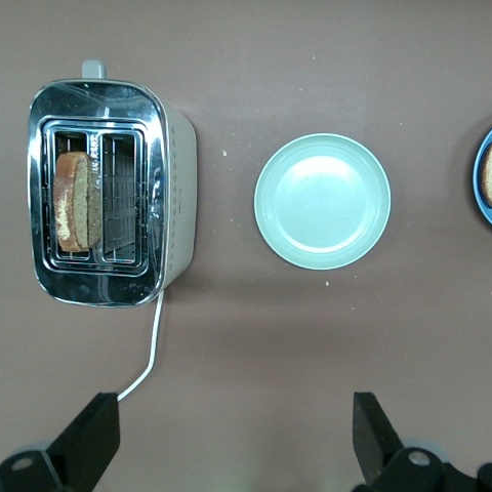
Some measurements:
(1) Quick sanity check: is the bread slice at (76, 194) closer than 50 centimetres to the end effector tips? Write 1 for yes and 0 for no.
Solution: 1
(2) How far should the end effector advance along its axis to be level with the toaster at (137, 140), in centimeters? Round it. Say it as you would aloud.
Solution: Twenty-seven centimetres.
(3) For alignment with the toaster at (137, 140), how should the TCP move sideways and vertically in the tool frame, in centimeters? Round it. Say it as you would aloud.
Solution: Left: twelve centimetres, up: sixteen centimetres.
